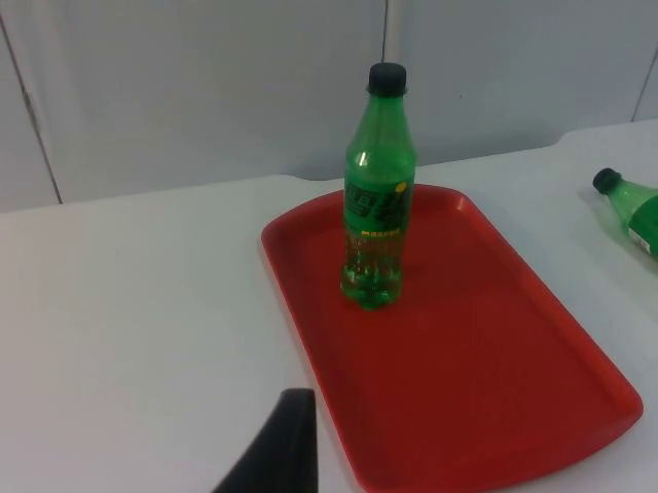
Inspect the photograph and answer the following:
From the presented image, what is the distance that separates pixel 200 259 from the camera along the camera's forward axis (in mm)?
679

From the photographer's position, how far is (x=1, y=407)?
53.1 cm

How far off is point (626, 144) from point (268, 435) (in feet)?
2.981

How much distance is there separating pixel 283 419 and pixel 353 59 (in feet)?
2.238

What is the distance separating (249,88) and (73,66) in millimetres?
184

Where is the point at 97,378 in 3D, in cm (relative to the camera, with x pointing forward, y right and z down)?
(55.5, -20.6, 10.5)

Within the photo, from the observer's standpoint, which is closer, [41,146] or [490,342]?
[490,342]

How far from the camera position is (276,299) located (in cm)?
63.3

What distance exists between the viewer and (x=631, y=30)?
81.8 centimetres

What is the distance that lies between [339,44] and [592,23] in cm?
33.0

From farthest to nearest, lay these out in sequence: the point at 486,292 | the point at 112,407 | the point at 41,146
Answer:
the point at 41,146, the point at 486,292, the point at 112,407

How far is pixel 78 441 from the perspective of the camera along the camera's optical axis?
507 mm

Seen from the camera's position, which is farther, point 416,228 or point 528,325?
point 416,228

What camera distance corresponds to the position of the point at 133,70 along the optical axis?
0.668 m

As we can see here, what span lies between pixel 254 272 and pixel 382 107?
24.8 centimetres

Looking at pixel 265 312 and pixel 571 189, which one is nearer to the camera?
pixel 265 312

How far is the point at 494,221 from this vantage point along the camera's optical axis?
2.431 ft

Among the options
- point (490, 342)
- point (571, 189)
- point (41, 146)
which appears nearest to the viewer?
point (490, 342)

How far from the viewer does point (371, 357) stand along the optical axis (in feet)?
1.889

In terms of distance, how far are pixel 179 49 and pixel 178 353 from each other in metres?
0.320

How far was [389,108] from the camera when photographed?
0.495m

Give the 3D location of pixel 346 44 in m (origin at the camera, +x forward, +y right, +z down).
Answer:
(0.718, 0.016, -0.242)

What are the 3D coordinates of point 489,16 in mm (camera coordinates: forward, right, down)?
(747, 184, -284)
